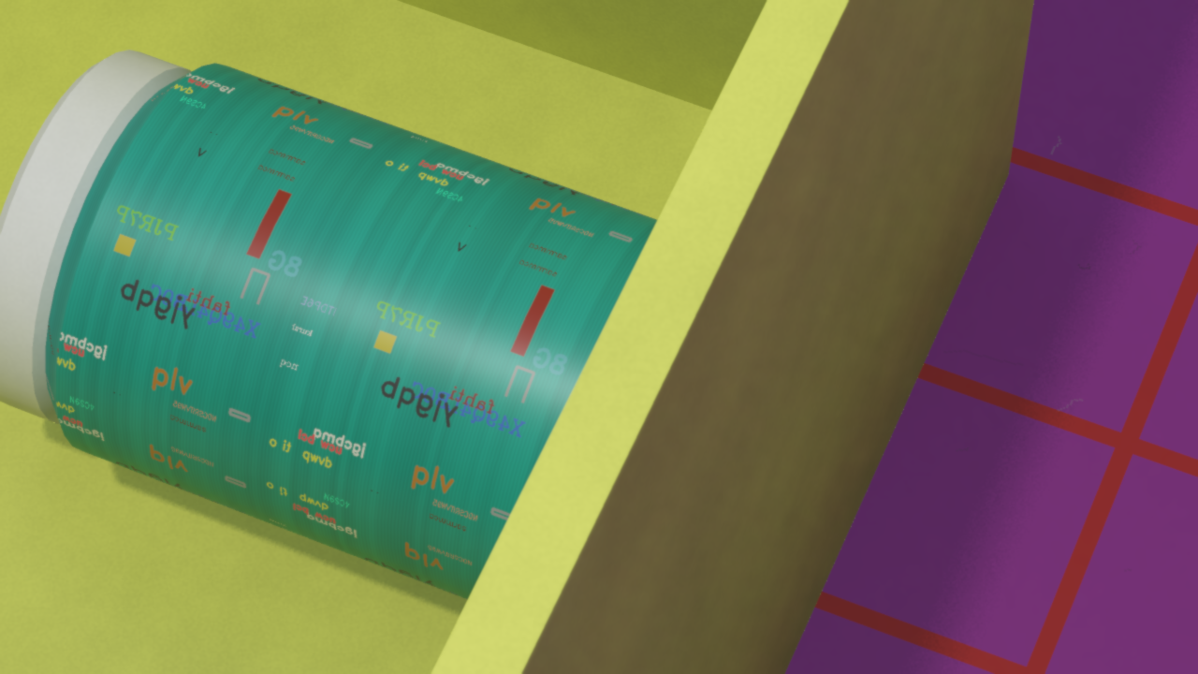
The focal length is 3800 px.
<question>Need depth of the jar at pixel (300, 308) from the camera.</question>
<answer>71.1 cm</answer>
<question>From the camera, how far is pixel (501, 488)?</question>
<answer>70.5 cm</answer>
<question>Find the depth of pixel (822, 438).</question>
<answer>70.1 cm</answer>
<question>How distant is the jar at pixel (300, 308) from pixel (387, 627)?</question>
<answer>8.4 cm</answer>
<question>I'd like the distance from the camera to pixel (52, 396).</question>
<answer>73.9 cm</answer>
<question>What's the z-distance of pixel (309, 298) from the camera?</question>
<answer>71.1 cm</answer>
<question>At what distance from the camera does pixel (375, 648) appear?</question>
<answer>76.2 cm</answer>
